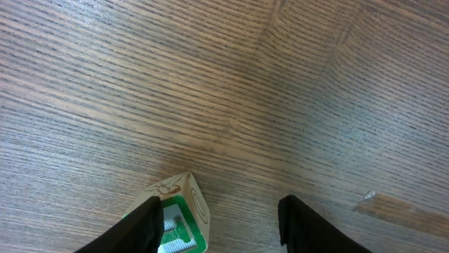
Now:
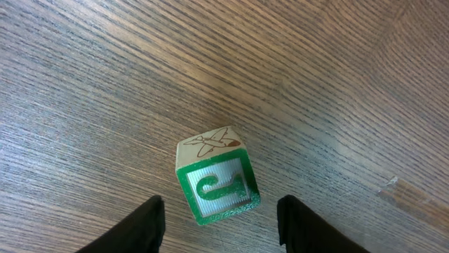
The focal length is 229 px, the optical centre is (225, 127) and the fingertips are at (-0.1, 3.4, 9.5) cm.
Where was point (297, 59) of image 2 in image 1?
[241, 99]
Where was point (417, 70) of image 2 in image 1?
[375, 88]
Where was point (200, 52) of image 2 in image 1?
[144, 110]
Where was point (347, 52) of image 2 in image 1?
[292, 84]
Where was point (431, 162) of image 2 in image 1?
[410, 173]
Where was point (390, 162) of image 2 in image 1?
[362, 178]
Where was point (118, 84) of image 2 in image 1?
[78, 148]
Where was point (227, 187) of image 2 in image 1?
[171, 233]
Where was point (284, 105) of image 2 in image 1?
[237, 142]
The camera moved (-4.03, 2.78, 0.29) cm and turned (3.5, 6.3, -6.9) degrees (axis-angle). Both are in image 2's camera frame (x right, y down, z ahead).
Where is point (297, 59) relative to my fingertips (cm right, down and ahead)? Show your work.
In image 1: (241, 99)
Lens distortion: small
Corrected for the turn = (241, 99) rotated by (-3.5, -6.3, 6.9) degrees = (218, 114)
Disparity in x = 218 - 297 = -79 px
Pixels from centre = 218 - 225 = -7 px
Depth = (focal length * move right - pixels from centre * move ahead) / disparity = (229 * (-4.03) - (-7) * 0.29) / (-79) = (-922.87 - (-2.03)) / (-79) = -920.84 / (-79) = 11.7 cm
Right of the camera = (x - centre x) * depth / focal length = (297 - 225) * 11.7 / 229 = 3.7 cm
Down from the camera = (y - centre y) * depth / focal length = (59 - 127) * 11.7 / 229 = -3.5 cm
Offset = (right, down, depth) - fingertips = (3.7, -3.5, 11.7) - (-0.1, 3.4, 9.5) = (3.8, -6.9, 2.2) cm
Would the fingertips close on that exact spot? no
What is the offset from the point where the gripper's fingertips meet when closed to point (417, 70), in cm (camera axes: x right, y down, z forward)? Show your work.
In image 1: (375, 88)
Lens distortion: small
Corrected for the turn = (375, 88) rotated by (-3.5, -6.3, 6.9) degrees = (343, 120)
Disparity in x = 343 - 417 = -74 px
Pixels from centre = 343 - 225 = 118 px
Depth = (focal length * move right - pixels from centre * move ahead) / disparity = (229 * (-4.03) - 118 * 0.29) / (-74) = (-922.87 - 34.22) / (-74) = -957.09 / (-74) = 12.9 cm
Right of the camera ≈ 11.0 cm
Down from the camera ≈ -3.2 cm
Offset = (right, down, depth) - fingertips = (11.0, -3.2, 12.9) - (-0.1, 3.4, 9.5) = (11.1, -6.6, 3.4) cm
Would the fingertips close on that exact spot? no
